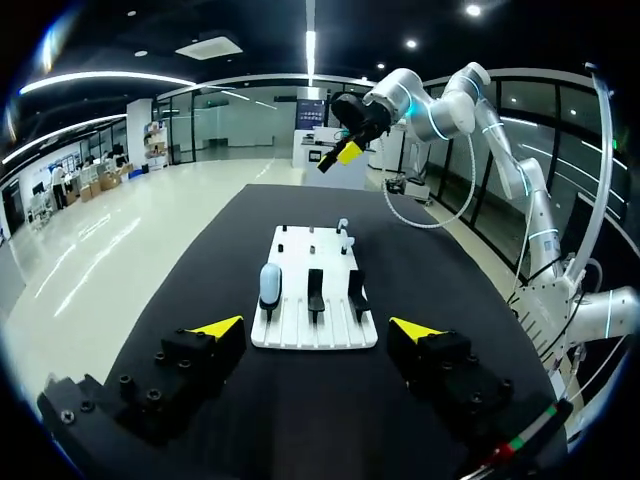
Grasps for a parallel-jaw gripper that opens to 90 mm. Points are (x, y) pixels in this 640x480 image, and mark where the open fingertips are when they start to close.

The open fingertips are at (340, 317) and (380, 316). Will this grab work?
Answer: Yes

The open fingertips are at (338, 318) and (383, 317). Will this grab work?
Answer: Yes

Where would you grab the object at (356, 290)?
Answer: [[344, 281], [364, 326]]

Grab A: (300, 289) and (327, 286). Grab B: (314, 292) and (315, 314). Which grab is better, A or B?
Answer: A

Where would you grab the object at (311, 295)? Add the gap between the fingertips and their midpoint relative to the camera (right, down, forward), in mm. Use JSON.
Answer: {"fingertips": [[299, 302], [330, 303]], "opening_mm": 42, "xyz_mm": [-11, 82, 282]}

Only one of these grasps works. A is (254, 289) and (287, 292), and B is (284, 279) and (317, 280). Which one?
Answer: A

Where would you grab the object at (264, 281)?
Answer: [[253, 291], [287, 292]]

